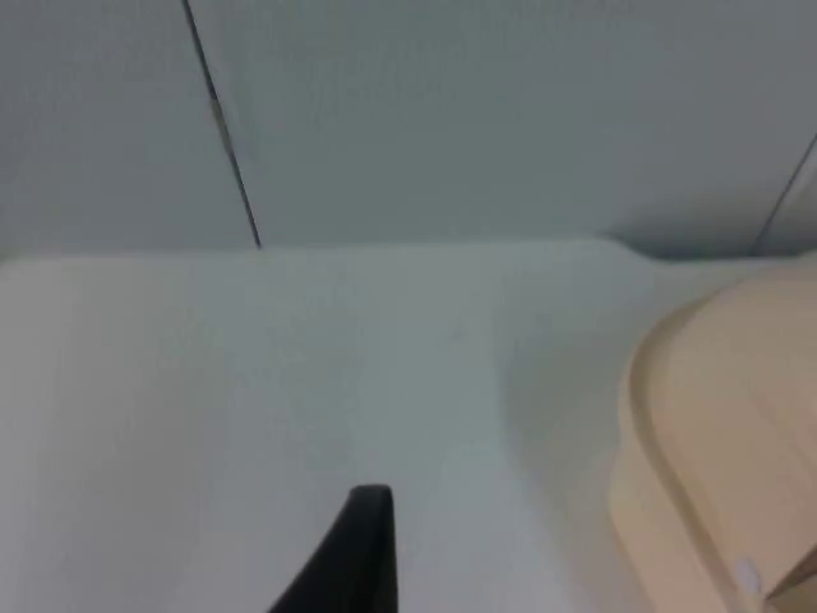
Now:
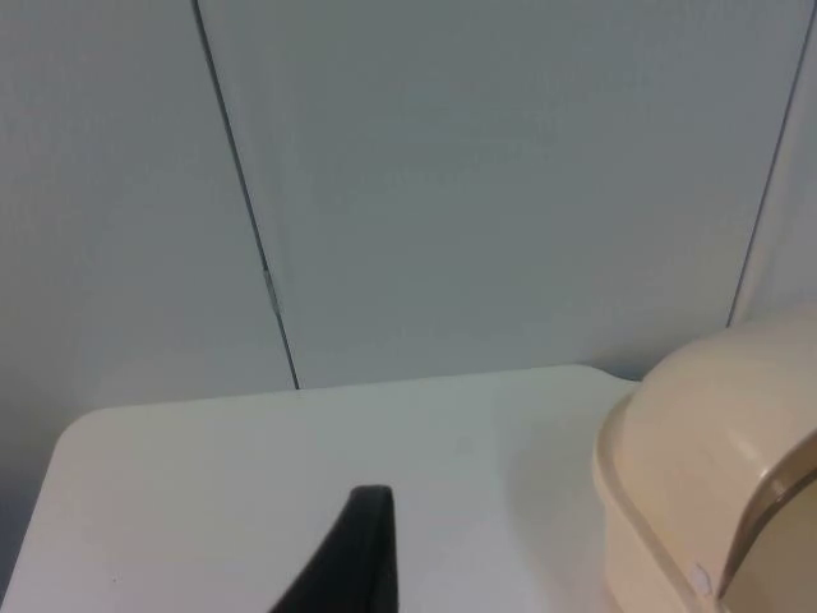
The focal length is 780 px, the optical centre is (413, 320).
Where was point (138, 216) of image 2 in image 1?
[38, 20]
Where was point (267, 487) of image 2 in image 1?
[219, 366]
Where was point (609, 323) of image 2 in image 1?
[641, 193]
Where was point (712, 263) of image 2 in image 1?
[784, 129]
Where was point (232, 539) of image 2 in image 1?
[176, 428]
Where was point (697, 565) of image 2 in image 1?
[746, 559]
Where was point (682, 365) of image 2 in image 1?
[766, 305]
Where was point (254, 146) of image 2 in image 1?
out of view
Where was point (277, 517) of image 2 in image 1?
[230, 405]
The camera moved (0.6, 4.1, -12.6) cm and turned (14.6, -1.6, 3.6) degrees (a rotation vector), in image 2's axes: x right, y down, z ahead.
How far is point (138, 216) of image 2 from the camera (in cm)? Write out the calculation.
Same point in image 1: (38, 20)
Lens distortion: small
Corrected for the turn = (38, 20) rotated by (-14.6, 1.6, -3.6) degrees = (74, 255)
Shift in x = 74 − 138 = -64 px
Pixels from centre = 74 − 413 = -339 px
Depth = (focal length × move right − pixels from centre × move ahead) / shift = (780 × 0.6 − (-339) × (-12.6)) / (-64) = (468 − 4271.4) / (-64) = -3803.4 / (-64) = 59.4 cm
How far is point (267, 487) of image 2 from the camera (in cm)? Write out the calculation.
Same point in image 1: (219, 366)
Lens distortion: small
Corrected for the turn = (219, 366) rotated by (-14.6, 1.6, -3.6) degrees = (243, 584)
Shift in y = 584 − 487 = 97 px
Pixels from centre = 584 − 320 = 264 px
Depth = (focal length × move down − pixels from centre × move ahead) / shift = (780 × 4.1 − 264 × (-12.6)) / 97 = (3198 − (-3326.4)) / 97 = 6524.4 / 97 = 67.3 cm
